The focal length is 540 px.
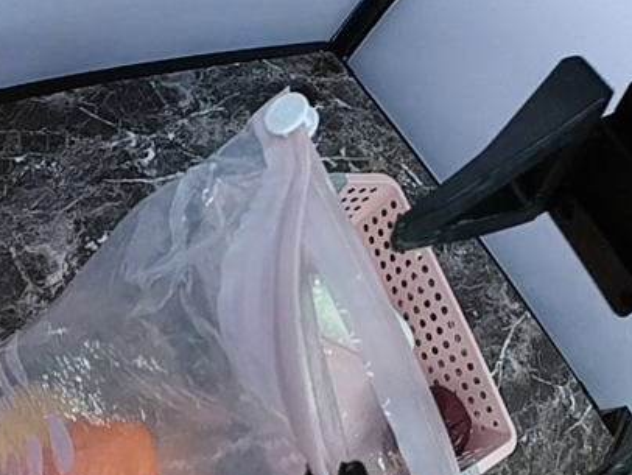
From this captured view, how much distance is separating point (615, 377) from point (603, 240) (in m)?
0.674

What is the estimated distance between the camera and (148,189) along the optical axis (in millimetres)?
479

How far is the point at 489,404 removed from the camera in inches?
17.99

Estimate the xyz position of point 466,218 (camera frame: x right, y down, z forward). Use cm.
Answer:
(4.7, -0.6, 16.1)

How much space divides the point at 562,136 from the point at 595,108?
0.014 m

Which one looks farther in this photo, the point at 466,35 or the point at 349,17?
the point at 349,17

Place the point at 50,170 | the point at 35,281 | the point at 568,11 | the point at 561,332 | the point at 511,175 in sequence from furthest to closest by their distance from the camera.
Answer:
the point at 561,332
the point at 568,11
the point at 50,170
the point at 35,281
the point at 511,175

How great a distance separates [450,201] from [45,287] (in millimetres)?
350

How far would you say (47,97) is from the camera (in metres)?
0.468

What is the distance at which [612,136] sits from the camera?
158 mm

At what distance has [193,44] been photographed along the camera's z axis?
614 millimetres

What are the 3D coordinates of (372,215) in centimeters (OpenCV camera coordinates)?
(5.9, -2.3, 55.5)

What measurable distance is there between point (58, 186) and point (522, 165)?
0.405 m

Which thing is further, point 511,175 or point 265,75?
point 265,75

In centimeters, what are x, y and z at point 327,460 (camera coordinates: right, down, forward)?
(0.2, 3.8, 8.5)

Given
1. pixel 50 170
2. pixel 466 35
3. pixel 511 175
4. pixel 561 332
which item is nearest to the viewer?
pixel 511 175

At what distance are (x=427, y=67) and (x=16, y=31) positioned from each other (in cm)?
56.6

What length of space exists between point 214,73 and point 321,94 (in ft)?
0.511

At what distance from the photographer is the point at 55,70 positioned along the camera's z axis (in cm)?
49.6

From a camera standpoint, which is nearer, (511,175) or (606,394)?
(511,175)

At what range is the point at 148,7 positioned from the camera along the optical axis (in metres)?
0.509

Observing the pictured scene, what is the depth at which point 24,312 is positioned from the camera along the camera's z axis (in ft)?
1.195

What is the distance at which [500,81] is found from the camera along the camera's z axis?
68.9cm
